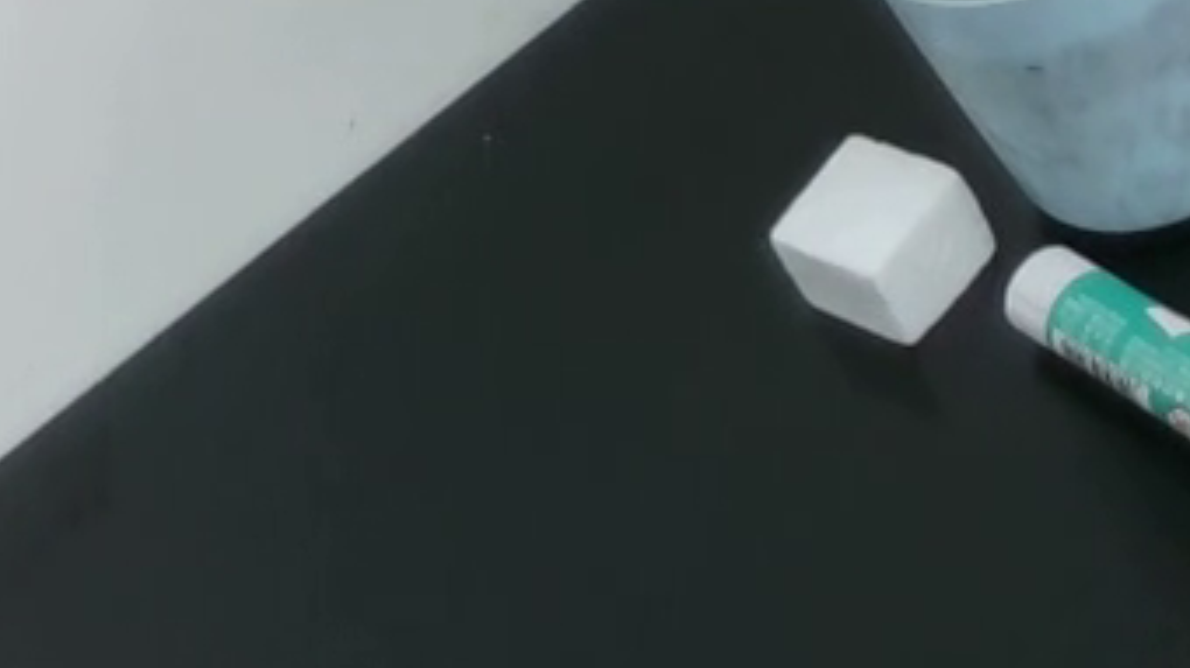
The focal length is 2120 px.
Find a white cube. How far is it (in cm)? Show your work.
Location: (883, 236)
Endpoints: (826, 311), (946, 165)
Size in the image = √((946 - 826)² + (311 - 165)²) = 189 px
Physical size ≈ 4.5 cm
Distance = focal length × physical size / size in the image = 2120 × 4.5 / 189 = 50.5 cm
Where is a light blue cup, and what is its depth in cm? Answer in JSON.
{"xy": [1125, 92], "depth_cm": 44.3}
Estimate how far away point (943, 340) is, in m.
0.489
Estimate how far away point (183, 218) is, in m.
0.638
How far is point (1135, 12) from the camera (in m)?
0.424
